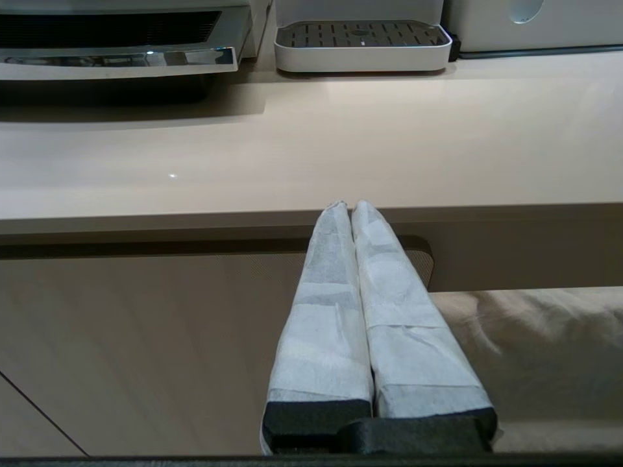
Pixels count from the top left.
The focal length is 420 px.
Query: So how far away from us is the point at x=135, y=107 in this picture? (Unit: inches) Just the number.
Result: 16.0
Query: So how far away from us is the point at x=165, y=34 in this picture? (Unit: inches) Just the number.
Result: 15.4
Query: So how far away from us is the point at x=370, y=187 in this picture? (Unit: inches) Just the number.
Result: 12.1
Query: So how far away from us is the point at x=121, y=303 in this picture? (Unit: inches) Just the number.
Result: 13.6
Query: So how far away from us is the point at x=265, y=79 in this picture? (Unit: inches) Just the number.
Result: 17.9
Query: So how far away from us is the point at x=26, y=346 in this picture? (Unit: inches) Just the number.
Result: 15.3
